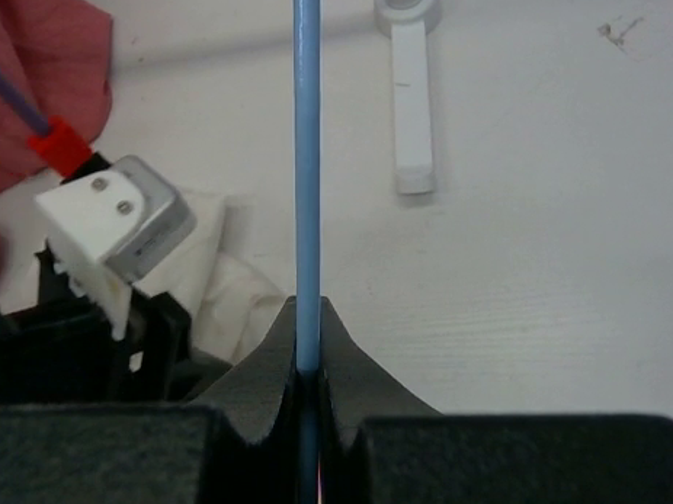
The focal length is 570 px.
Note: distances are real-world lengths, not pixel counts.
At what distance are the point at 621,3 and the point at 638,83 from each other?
3.11 inches

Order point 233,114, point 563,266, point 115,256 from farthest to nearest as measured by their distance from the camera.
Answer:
point 233,114 → point 563,266 → point 115,256

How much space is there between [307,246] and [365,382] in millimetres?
25

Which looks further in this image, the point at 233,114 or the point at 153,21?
the point at 153,21

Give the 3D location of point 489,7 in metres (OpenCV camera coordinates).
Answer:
(0.135, -0.217, 0.502)

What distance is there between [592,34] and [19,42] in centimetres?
52.3

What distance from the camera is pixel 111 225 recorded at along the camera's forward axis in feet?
0.75

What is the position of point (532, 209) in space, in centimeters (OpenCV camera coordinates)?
(15.0, -3.3, 44.1)

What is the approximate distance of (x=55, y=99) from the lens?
1.758 ft

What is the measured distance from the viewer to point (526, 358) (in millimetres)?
410

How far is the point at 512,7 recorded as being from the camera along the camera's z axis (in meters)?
0.50

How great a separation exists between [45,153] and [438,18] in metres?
0.38

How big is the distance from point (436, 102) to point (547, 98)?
3.49 inches

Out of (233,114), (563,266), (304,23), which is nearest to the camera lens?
(304,23)

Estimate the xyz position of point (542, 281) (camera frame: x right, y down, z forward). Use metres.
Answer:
(0.150, 0.021, 0.424)

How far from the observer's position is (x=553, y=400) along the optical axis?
399 mm

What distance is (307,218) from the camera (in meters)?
0.10

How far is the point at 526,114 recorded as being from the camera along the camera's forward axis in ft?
1.53

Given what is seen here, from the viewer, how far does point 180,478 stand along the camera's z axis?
0.03 metres

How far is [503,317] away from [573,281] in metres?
0.06

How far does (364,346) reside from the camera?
1.429 feet

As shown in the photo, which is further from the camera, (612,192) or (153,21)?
(153,21)

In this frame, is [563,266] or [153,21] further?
[153,21]
